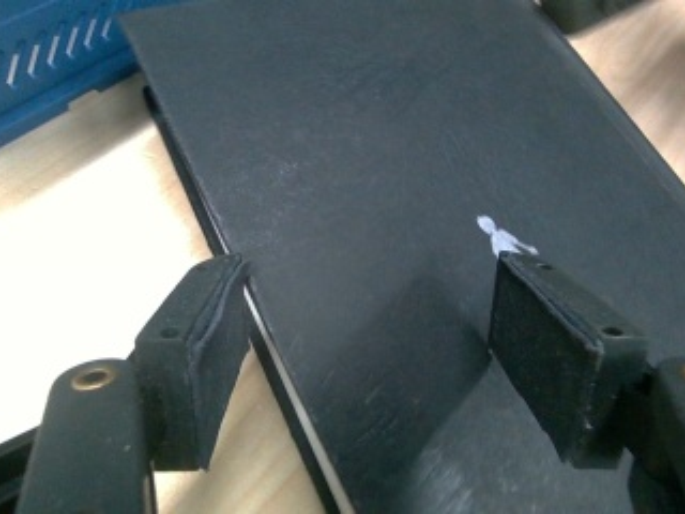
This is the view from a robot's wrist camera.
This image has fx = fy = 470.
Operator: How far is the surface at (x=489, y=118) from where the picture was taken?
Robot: The depth is 14.7 cm.
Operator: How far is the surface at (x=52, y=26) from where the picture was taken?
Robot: The depth is 12.7 cm.
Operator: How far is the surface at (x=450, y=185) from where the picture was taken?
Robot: The depth is 12.7 cm.
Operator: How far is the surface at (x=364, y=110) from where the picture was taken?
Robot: The depth is 13.4 cm.
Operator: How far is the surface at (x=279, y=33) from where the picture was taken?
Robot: The depth is 14.3 cm.
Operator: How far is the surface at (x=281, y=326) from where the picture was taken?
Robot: The depth is 9.5 cm.
